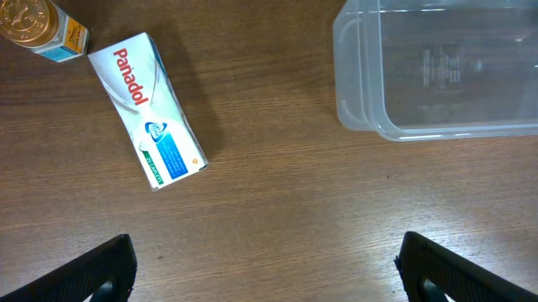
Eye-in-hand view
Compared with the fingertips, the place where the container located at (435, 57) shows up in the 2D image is higher.
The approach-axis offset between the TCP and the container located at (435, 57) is 9 inches.
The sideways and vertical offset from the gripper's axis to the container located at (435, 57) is 7 inches right and 1 inch up.
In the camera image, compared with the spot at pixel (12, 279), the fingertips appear higher.
